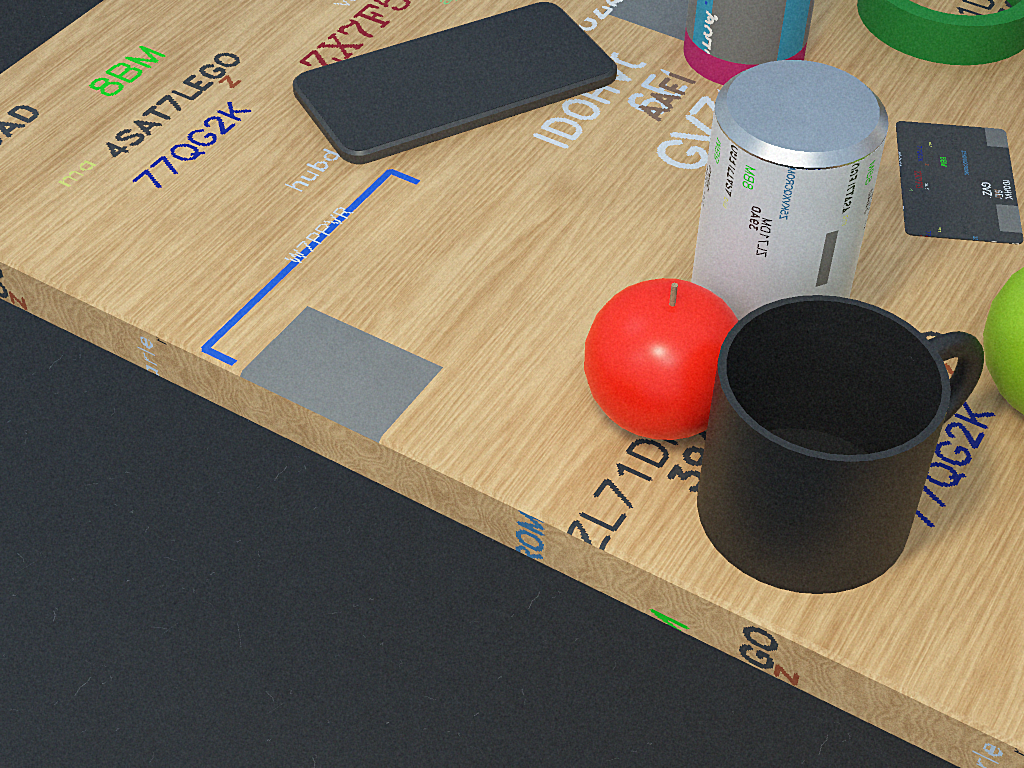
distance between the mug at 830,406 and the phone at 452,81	278 mm
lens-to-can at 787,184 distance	616 mm
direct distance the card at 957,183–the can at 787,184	206 mm
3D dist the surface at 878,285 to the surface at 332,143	266 mm
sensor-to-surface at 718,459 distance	608 mm
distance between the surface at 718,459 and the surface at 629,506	55 mm
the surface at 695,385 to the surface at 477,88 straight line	255 mm
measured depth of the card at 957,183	789 mm
